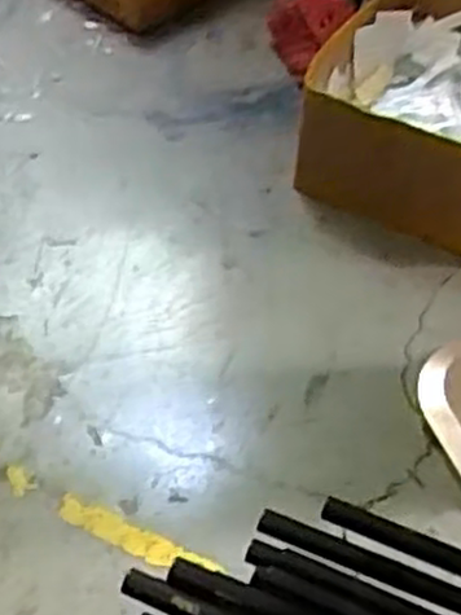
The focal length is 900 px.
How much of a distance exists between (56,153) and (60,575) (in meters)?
0.861

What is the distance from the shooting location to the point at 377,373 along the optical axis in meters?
1.403

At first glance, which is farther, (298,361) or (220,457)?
(298,361)

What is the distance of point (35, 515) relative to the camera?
1242mm

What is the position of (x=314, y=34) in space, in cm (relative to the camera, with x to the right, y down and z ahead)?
(15.5, -51.4, 183.9)

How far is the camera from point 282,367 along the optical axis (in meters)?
1.426

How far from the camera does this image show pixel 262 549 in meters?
0.647

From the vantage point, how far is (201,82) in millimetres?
1850

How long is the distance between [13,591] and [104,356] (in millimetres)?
423

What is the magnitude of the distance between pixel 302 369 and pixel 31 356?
43.2 cm

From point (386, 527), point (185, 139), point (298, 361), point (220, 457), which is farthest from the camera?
point (185, 139)

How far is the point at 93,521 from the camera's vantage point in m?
1.237

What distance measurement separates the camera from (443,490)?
1.278 meters

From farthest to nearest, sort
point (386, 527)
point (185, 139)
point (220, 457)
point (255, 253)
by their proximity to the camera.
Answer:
point (185, 139) > point (255, 253) > point (220, 457) > point (386, 527)

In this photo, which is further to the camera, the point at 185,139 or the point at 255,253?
the point at 185,139

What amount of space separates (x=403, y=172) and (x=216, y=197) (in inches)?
12.72

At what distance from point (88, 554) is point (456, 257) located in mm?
792

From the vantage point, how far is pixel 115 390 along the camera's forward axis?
140.3 centimetres

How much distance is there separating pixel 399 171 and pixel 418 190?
0.151 feet

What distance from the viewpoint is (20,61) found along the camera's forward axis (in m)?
1.878

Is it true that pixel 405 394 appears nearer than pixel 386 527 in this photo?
No

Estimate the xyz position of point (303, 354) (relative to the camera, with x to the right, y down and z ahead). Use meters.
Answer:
(0.115, 0.076, 1.441)

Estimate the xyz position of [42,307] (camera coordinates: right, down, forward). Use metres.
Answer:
(-0.311, 0.000, 1.481)
